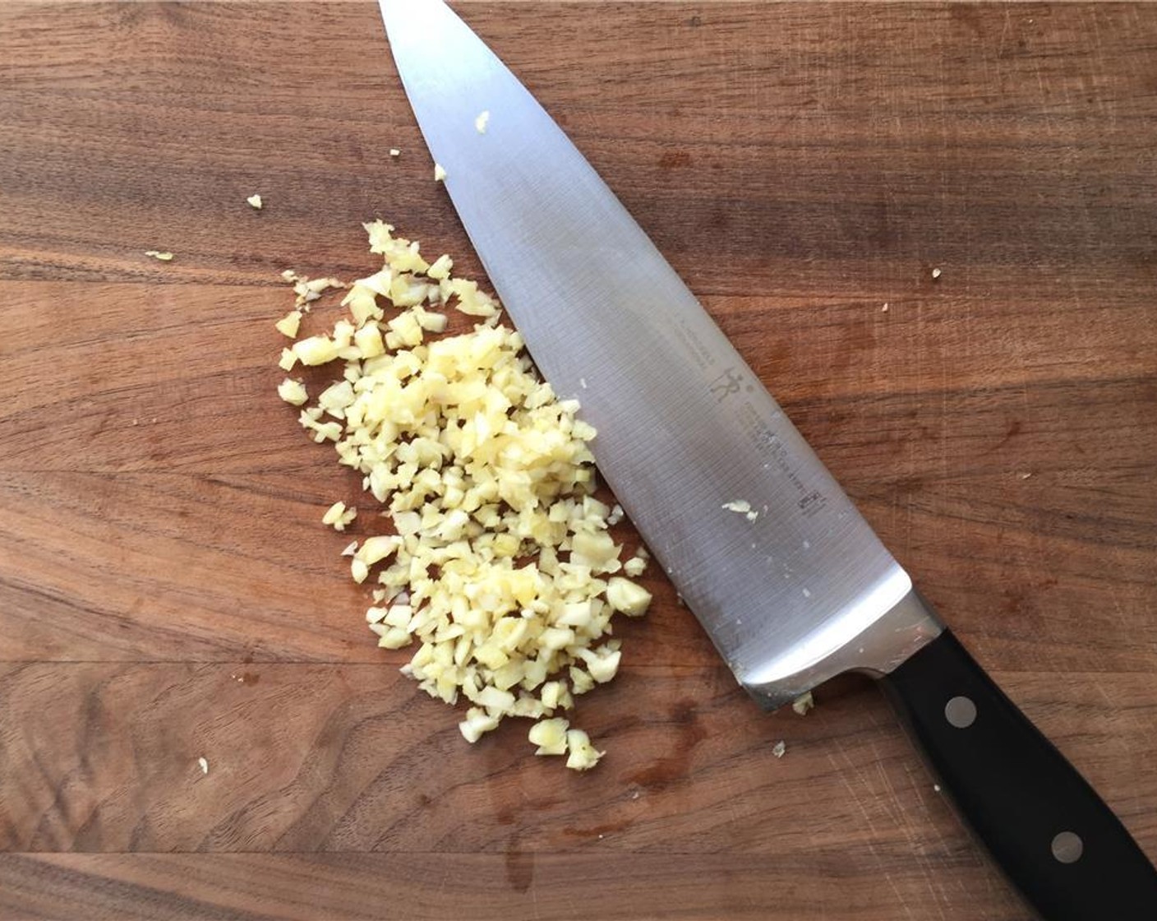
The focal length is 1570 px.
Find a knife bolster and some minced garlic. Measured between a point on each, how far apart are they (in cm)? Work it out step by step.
Knife bolster: at (859, 651), depth ~ 37.0 cm
Minced garlic: at (468, 499), depth ~ 38.4 cm
Offset across the image ~ 10.0 cm
Depth offset = 38.4 - 37.0 = 1.4 cm
Straight-line distance = sqrt(offset across the image**2 + depth offset**2) = sqrt(10.0**2 + 1.4**2) = 10.1 cm
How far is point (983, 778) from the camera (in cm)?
36.4
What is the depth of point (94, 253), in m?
0.393
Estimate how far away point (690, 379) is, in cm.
38.1
